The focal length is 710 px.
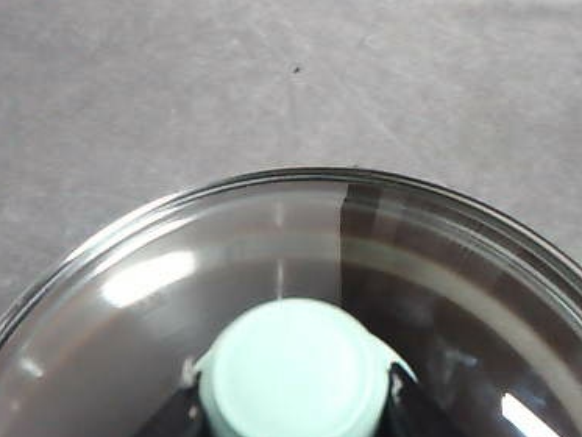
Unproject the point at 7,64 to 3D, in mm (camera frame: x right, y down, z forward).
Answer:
(-182, -98, 457)

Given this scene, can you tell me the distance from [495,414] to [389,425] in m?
0.061

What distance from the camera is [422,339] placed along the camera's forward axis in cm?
16.9

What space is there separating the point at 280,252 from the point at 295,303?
0.070 m

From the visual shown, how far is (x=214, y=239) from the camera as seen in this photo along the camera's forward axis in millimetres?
185

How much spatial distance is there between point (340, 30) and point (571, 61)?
151 mm

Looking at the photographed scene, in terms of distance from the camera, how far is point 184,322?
178 mm

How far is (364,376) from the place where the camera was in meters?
0.108

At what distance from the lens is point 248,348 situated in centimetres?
11.1

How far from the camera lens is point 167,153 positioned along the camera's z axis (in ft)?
1.336

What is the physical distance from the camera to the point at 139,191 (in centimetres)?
38.9

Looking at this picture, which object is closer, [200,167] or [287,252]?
[287,252]

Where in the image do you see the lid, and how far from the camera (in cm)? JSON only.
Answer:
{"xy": [95, 364], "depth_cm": 16.8}

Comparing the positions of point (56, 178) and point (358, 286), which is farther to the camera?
point (56, 178)

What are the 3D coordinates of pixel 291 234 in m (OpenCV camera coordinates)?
(0.000, 0.004, 0.187)

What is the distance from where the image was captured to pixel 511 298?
0.168m

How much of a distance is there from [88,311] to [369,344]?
0.284 feet

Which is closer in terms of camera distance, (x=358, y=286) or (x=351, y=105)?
(x=358, y=286)
